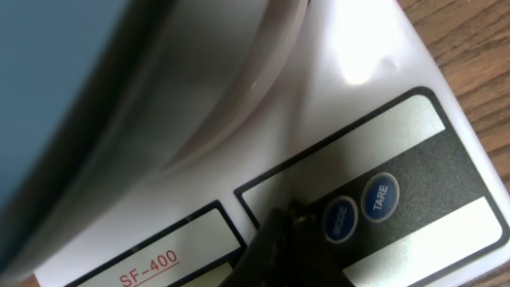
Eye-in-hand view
If one arm comes in from the left edge of the photo and another from the right, which arm is farther from the white scale @ [357, 119], left or right?
left

Does the white scale @ [357, 119] appear somewhere other than right of the photo's centre?
no

